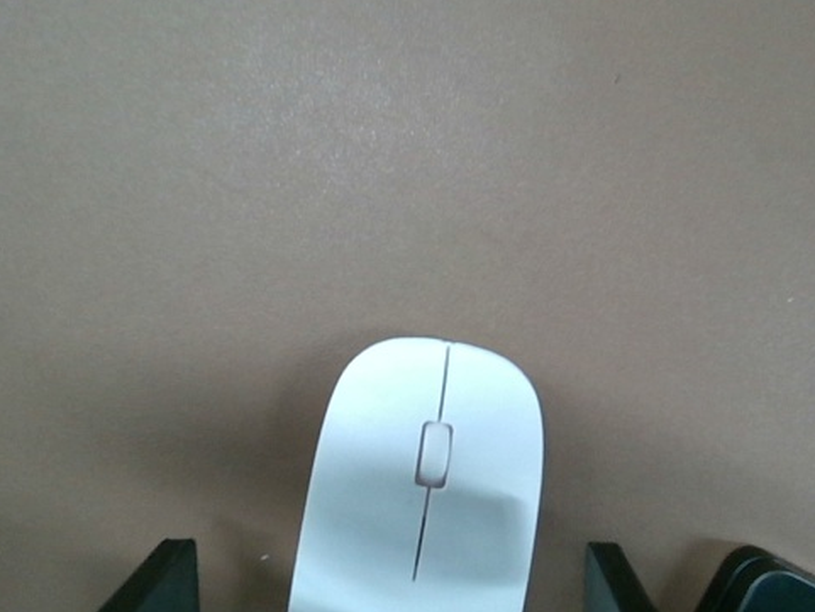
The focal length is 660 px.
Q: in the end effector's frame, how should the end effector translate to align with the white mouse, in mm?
Before approaching the white mouse, the arm must first move 6 mm to the right and 1 mm up.
